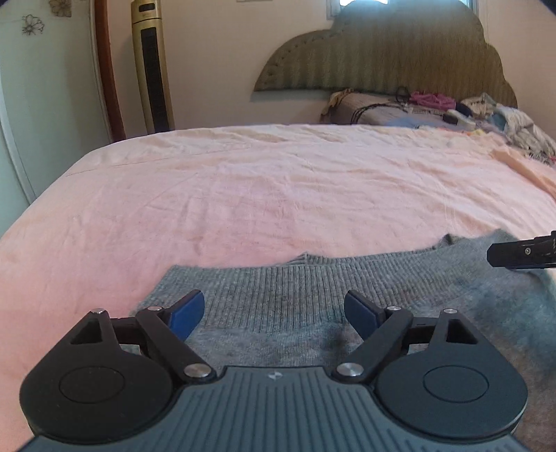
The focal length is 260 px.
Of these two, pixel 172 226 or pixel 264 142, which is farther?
pixel 264 142

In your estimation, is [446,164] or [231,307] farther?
[446,164]

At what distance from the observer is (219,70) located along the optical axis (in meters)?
1.06

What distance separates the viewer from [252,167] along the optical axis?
0.37 meters

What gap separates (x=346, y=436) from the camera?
3.8 cm

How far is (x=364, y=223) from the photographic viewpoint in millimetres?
263

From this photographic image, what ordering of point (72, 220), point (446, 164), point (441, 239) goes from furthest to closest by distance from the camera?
point (446, 164) → point (72, 220) → point (441, 239)

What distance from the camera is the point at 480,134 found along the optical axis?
0.55m

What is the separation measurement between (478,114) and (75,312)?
5.917 feet

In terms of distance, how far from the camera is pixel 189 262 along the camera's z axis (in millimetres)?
223

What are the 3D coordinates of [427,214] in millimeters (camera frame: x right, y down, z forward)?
(186, -20, 276)

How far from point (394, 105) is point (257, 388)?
44.73 inches

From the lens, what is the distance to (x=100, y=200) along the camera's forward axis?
1.013ft

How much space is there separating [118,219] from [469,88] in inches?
76.74

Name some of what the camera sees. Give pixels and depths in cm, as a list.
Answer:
- pink bed sheet (243, 181): 33.6 cm
- pillow (434, 108): 101.7 cm
- gold tower fan (153, 66): 82.7 cm
- grey knitted garment (313, 296): 17.8 cm
- padded headboard (382, 63): 107.5 cm

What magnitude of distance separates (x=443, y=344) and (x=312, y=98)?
1350 mm

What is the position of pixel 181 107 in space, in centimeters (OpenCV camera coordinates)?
(-46.5, -62.1, 115.0)

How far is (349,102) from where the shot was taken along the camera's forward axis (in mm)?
1008
